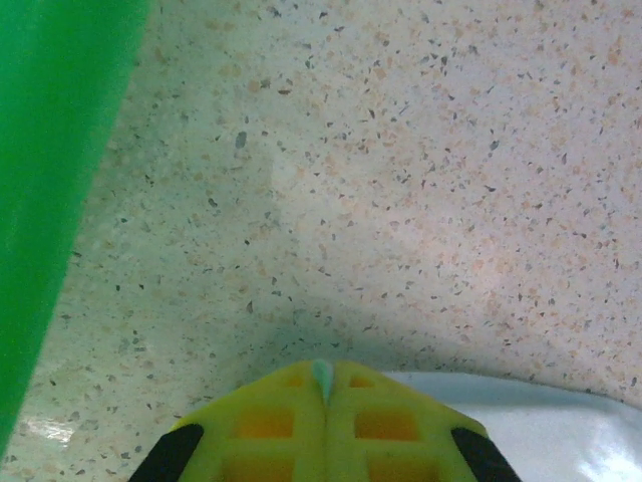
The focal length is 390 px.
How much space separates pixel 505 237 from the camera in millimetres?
156

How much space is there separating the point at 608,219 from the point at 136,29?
193mm

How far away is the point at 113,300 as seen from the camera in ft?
0.411

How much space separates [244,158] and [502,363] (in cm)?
13.4

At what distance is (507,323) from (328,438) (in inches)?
4.99

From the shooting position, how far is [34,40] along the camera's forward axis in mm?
107

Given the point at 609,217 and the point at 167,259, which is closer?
the point at 167,259

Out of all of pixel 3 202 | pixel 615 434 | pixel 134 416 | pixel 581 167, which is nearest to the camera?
pixel 3 202

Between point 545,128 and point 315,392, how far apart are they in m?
0.140

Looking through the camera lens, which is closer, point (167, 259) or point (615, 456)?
point (167, 259)

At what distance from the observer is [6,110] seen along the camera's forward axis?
109 mm

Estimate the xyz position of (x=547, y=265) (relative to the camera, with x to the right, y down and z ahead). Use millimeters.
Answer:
(95, 11, 163)

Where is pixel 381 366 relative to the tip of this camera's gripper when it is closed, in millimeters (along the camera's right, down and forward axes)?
(22, 14, 58)

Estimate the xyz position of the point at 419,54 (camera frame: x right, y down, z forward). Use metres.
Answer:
(0.035, -0.065, 0.137)

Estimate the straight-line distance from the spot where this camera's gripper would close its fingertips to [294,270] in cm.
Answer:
5.2

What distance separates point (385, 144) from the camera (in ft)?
0.455

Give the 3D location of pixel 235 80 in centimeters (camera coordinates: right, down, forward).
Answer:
(-2.7, -5.1, 12.4)

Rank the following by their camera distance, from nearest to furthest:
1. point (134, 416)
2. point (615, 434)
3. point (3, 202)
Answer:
point (3, 202)
point (134, 416)
point (615, 434)

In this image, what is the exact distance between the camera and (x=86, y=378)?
127 mm

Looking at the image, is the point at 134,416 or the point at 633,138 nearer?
the point at 134,416

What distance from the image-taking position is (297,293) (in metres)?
0.139

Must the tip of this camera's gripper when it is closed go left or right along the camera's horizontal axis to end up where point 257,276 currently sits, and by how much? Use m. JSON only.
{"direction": "left", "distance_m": 0.023}

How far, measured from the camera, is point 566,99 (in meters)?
0.153

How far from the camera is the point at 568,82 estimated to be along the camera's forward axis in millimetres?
152

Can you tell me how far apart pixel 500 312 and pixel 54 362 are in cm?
16.4

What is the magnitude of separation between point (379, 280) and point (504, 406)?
8.0 centimetres

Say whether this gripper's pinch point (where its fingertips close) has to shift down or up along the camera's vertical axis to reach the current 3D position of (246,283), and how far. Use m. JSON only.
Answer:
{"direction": "up", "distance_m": 0.019}
